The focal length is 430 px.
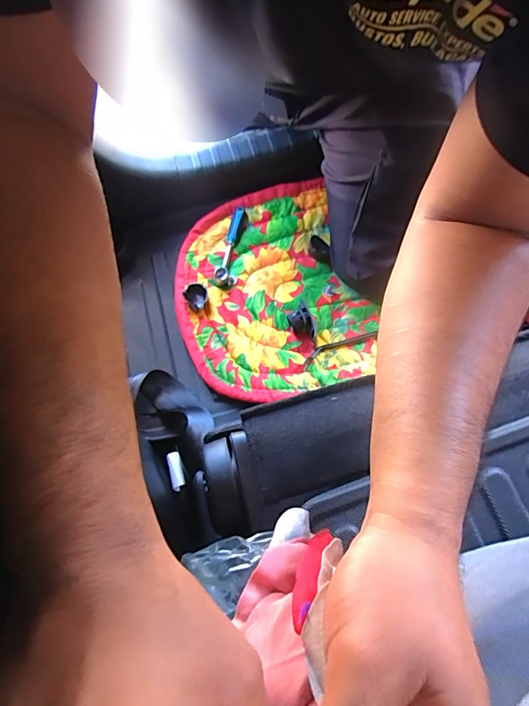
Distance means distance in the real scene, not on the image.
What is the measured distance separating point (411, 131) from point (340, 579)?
0.474 metres

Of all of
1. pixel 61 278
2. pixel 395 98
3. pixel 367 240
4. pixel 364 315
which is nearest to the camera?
pixel 61 278

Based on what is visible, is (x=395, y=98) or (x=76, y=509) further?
(x=395, y=98)

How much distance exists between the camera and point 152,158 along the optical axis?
633 millimetres

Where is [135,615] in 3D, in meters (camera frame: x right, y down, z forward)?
(-0.045, 0.092, 0.149)

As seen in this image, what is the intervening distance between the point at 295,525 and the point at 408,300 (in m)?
0.168

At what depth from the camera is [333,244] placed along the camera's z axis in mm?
654

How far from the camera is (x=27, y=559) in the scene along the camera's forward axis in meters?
0.163

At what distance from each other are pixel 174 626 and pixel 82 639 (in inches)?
1.20

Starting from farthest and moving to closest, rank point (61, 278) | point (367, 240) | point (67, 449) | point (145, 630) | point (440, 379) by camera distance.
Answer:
point (367, 240) > point (440, 379) > point (61, 278) > point (67, 449) > point (145, 630)

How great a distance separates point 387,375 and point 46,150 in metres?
0.229

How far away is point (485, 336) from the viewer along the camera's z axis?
26.0 centimetres

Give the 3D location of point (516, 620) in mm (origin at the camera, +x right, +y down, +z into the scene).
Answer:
(133, 141, 224)

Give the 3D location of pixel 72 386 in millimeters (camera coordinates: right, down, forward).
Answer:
(-81, 14, 180)

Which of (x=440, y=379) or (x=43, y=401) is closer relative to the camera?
(x=43, y=401)

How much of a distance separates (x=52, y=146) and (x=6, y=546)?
0.190 m

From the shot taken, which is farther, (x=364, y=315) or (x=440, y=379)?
(x=364, y=315)

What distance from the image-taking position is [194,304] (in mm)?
649

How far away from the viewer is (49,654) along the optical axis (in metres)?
0.142

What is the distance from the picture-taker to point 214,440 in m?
0.437

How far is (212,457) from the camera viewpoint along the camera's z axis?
413mm

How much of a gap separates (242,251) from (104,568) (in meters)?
0.585

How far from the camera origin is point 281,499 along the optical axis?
0.382 metres
